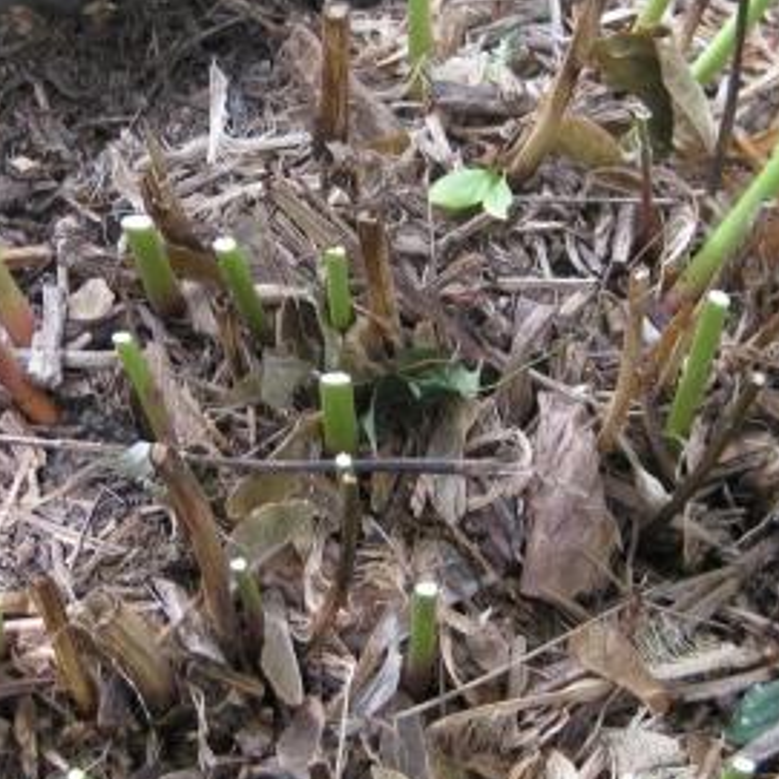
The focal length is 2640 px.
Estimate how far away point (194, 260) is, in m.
0.860
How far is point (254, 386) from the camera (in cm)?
83.8
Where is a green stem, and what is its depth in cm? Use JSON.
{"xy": [751, 208], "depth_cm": 81.5}
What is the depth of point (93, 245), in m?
0.898
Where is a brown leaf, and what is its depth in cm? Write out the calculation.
Position in the image: (567, 507)
Endpoints: (561, 398), (567, 602)
Size in pixels = sqrt((567 - 561)**2 + (602 - 398)**2) = 204 px
True size ~ 6.2 cm
Depth = focal length * true size / size in pixels = 2640 * 6.2 / 204 = 80.2 cm
